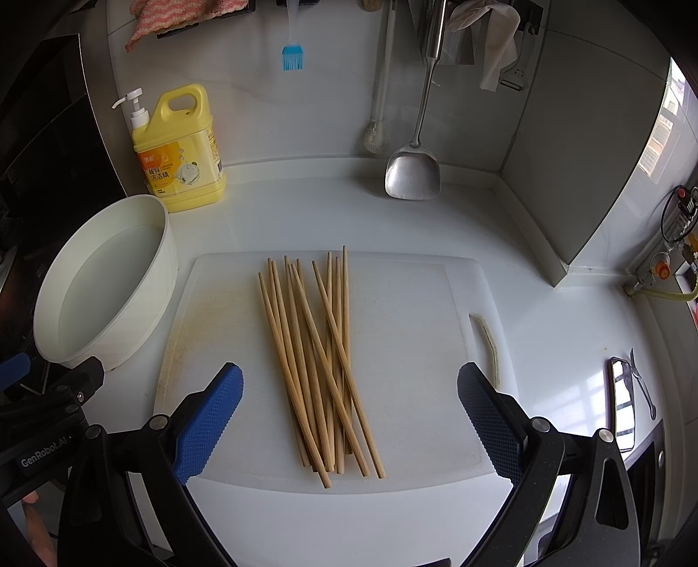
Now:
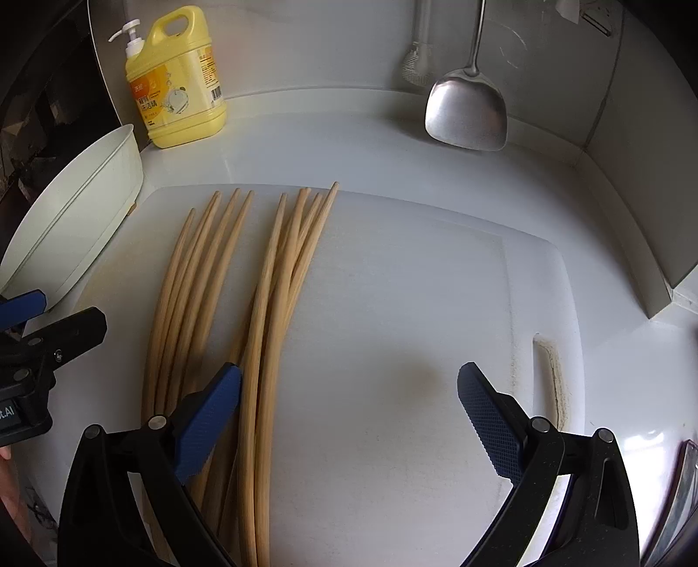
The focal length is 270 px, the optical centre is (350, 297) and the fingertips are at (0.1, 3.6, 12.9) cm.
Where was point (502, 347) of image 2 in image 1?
[454, 323]
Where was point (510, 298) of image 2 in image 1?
[453, 297]
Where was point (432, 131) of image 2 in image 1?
[390, 191]
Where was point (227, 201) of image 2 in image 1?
[283, 266]
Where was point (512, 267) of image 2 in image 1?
[452, 280]
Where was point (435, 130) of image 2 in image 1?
[392, 190]
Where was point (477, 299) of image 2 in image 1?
[436, 302]
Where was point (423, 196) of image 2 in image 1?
[393, 244]
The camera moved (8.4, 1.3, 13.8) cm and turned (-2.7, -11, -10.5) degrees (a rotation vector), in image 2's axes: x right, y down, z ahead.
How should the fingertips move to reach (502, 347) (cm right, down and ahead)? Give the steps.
Match in image 1: (454, 323)
Lens distortion: too large to triangulate
Estimated depth ≈ 12.9 cm
Right of the camera ≈ 8.3 cm
Down from the camera ≈ 2.8 cm
From the fingertips = (right, down, depth) - fingertips = (8.3, 2.8, 12.9) - (0.1, 3.6, 12.9) = (8.2, -0.8, 0.0) cm
Between the fingers? no
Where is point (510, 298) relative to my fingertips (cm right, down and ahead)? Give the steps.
Match in image 1: (453, 297)
Lens distortion: too large to triangulate
Estimated depth ≈ 14.5 cm
Right of the camera ≈ 9.8 cm
Down from the camera ≈ 0.0 cm
From the fingertips = (right, down, depth) - fingertips = (9.8, 0.0, 14.5) - (0.1, 3.6, 12.9) = (9.7, -3.6, 1.6) cm
Between the fingers? no
